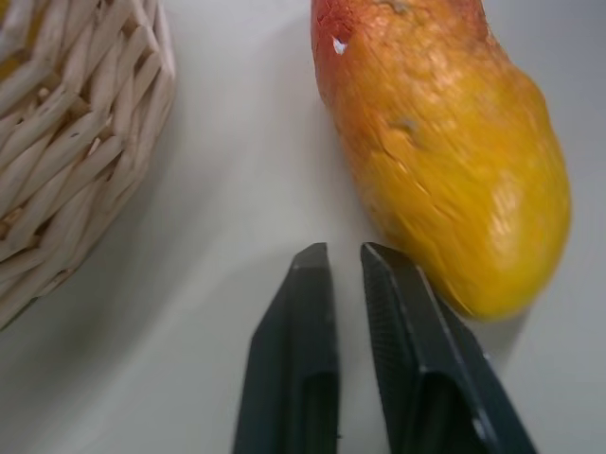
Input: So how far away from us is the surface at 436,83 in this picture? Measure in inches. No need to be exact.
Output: 3 in.
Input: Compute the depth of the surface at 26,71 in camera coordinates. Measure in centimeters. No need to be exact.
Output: 7 cm.
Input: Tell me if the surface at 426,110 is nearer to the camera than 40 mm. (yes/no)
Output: No.
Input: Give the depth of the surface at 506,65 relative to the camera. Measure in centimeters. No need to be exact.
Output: 8 cm.
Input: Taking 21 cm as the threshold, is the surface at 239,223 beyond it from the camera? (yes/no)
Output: No.
